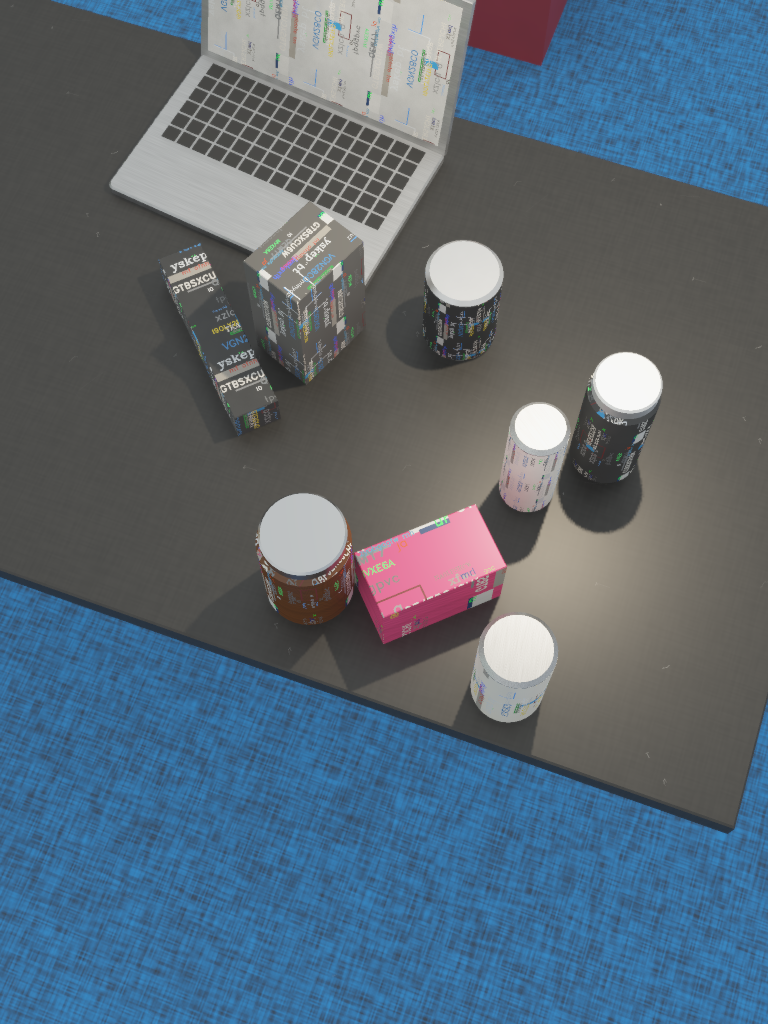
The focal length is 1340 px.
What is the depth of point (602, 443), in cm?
122.1
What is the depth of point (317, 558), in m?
1.131
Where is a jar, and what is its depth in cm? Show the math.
Pixel: (615, 417)
Edge pixels: (582, 404), (648, 430)
Apparent size = sqrt((648 - 582)**2 + (430 - 404)**2) = 71 px
True size ~ 6.4 cm
Distance = focal length * true size / apparent size = 1340 * 6.4 / 71 = 120.8 cm
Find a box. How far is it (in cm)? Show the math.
Pixel: (220, 340)
Edge pixels: (178, 252), (261, 426)
Apparent size = sqrt((261 - 178)**2 + (426 - 252)**2) = 193 px
True size ~ 20.3 cm
Distance = focal length * true size / apparent size = 1340 * 20.3 / 193 = 140.9 cm
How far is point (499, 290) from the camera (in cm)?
126.6
